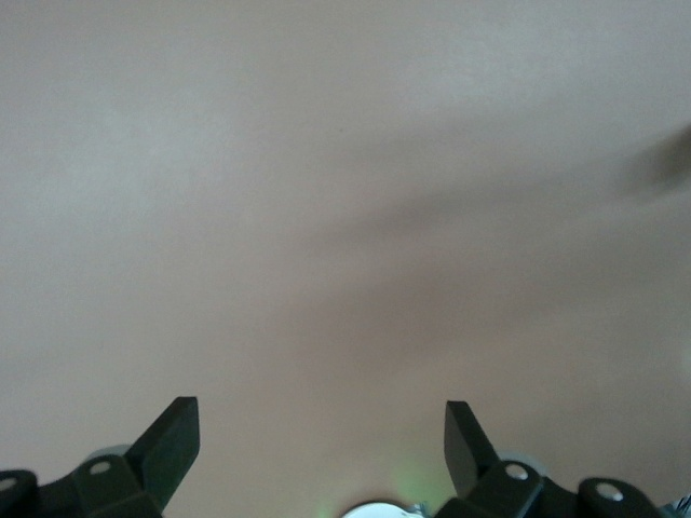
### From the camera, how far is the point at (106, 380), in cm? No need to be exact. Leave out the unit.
58

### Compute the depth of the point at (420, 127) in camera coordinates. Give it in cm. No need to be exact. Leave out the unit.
57

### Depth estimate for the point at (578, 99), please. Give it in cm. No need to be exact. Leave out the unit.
59

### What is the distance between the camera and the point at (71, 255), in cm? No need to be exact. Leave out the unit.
53

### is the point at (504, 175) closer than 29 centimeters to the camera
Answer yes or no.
no

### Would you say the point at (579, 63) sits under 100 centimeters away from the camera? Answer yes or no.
yes

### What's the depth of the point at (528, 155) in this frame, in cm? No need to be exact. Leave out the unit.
60

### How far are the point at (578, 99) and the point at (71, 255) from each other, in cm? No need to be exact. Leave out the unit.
72

